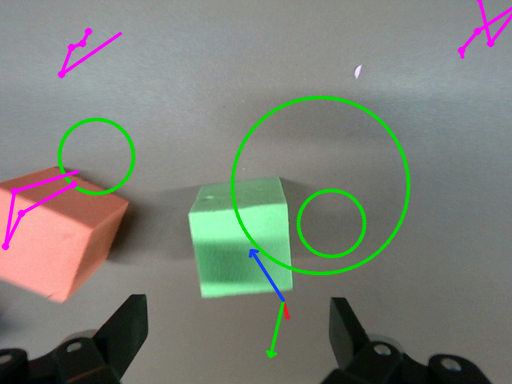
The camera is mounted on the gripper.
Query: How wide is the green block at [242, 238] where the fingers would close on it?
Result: Approximately 60 mm.
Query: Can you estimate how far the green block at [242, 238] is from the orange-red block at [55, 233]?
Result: Approximately 115 mm.
